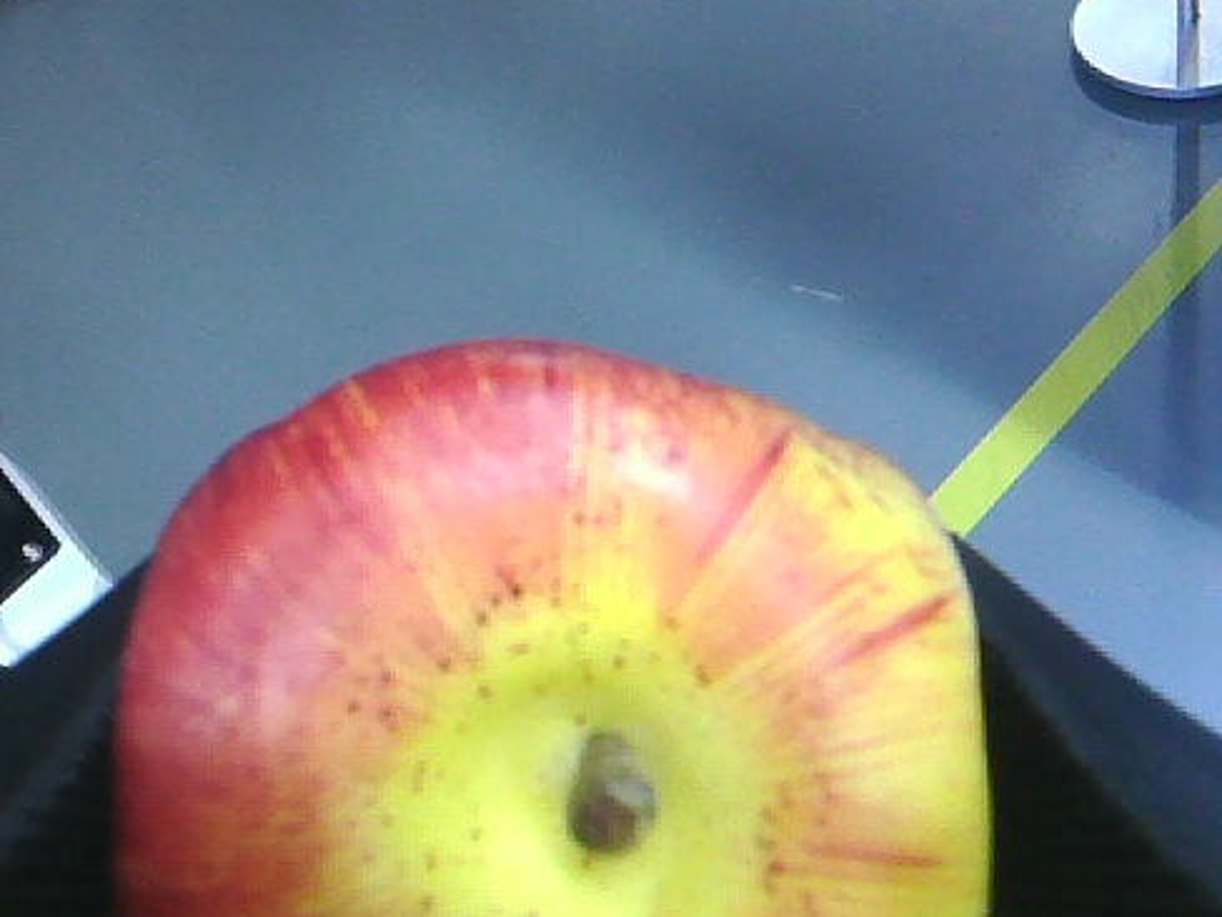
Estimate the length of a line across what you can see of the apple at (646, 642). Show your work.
Real size ≈ 6.0 cm
Endpoints: (128, 642), (975, 642)
Apparent size = 975 − 128 = 847 px
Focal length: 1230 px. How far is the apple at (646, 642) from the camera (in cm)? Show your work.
Distance from the camera = focal length × real size ÷ apparent size = 1230 × 6.0 ÷ 847 = 8.7 cm
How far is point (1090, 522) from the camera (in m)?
1.23
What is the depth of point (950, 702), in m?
0.09
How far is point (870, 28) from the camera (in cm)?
187.8
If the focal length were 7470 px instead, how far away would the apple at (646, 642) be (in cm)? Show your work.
Distance from the camera = focal length × real size ÷ apparent size = 7470 × 6.0 ÷ 847 = 52.9 cm
